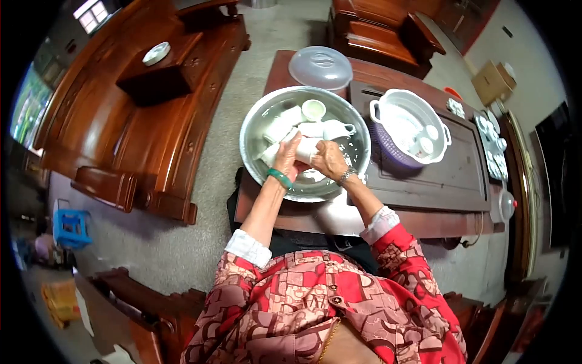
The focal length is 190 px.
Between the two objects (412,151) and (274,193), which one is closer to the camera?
(274,193)

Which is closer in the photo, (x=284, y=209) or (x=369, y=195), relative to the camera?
(x=369, y=195)

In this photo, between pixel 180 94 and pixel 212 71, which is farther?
pixel 212 71

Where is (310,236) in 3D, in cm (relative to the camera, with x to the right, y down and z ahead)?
(10.5, 31.4, 104.1)

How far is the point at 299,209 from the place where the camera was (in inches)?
25.54

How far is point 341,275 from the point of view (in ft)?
0.836

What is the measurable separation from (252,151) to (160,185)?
0.579 meters

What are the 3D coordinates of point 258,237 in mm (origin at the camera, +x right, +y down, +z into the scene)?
(-65, 107, 345)

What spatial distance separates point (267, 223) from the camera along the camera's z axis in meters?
0.363

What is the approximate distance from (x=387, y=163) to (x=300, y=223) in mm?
335

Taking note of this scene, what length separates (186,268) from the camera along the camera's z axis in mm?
934

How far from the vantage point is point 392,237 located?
0.297 metres

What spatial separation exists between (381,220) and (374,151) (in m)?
0.330

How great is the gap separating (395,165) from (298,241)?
2.347ft

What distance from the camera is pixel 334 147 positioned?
0.383 m

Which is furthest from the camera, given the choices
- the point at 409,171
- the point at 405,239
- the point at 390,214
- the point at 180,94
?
the point at 180,94

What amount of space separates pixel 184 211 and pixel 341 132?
0.896 m

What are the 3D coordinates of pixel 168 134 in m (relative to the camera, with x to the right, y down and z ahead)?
(-0.633, -0.241, 0.788)

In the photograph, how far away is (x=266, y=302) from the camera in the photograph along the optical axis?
197mm

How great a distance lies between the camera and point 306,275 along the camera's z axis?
26.2 centimetres

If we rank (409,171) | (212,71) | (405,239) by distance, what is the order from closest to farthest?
(405,239) < (409,171) < (212,71)

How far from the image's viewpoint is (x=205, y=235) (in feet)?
3.283

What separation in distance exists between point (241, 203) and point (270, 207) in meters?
0.188
